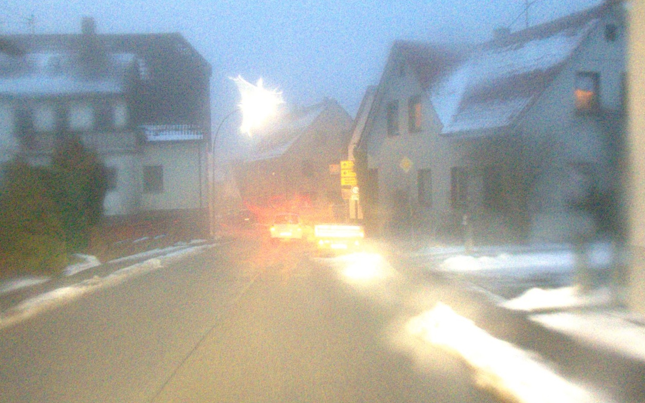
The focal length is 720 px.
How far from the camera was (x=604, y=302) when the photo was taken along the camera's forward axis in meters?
11.0

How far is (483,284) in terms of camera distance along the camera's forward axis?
14.2 metres

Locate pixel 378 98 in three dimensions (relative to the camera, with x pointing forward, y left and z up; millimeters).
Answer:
(33368, -2609, 4547)

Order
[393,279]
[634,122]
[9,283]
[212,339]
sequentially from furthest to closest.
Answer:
1. [393,279]
2. [9,283]
3. [634,122]
4. [212,339]

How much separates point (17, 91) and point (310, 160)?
20.0 m

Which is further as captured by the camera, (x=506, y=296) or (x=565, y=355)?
(x=506, y=296)

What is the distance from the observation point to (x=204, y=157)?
34.8 m

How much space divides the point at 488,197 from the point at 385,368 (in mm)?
18830

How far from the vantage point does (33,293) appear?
40.8ft

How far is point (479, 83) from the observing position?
29048 millimetres

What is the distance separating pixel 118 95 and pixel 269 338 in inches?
1104

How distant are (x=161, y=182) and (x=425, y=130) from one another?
13178 millimetres

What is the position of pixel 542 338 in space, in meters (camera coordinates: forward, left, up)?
(8.56, -2.60, -1.54)

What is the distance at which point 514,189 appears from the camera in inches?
948

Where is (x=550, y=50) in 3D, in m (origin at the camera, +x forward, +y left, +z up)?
(26.36, -8.26, 5.20)

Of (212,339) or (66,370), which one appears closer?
(66,370)

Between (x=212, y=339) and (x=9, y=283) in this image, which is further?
(x=9, y=283)

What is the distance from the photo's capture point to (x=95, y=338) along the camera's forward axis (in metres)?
8.62

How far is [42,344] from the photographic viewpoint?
8062 mm

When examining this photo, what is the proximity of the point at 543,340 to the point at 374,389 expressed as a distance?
301 centimetres

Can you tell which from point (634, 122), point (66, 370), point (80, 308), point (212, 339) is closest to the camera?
point (66, 370)

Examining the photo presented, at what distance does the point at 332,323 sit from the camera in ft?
32.5

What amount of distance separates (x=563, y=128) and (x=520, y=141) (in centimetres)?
188
